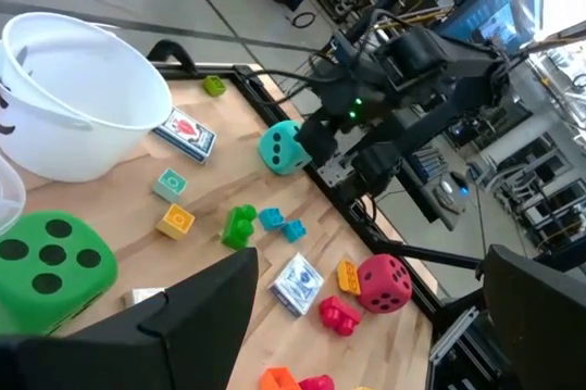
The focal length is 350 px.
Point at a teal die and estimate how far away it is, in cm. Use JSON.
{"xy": [286, 158], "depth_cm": 66.9}
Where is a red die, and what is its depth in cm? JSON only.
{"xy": [383, 273], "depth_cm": 63.2}
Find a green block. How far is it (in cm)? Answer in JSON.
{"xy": [238, 231], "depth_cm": 48.7}
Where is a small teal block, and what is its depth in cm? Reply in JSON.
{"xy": [171, 184], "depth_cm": 45.6}
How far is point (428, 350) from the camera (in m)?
0.730
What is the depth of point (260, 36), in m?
3.644
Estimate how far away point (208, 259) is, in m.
0.460
